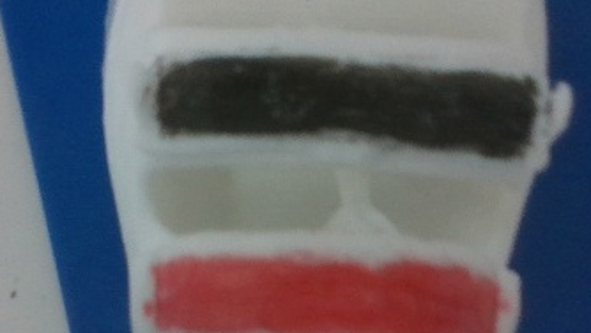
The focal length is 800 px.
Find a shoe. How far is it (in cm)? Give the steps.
Pixel: (330, 302)
Opposite edges: (122, 236), (512, 236)
Span in pixels = 512 − 122 = 390 px
Physical span ≈ 4.3 cm
Distance from the camera = focal length × physical span ÷ span in pixels = 800 × 4.3 ÷ 390 = 8.8 cm
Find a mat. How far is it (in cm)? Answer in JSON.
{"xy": [66, 185], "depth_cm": 11.6}
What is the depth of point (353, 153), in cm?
8.3
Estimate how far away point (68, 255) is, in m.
0.122
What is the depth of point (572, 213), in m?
0.121
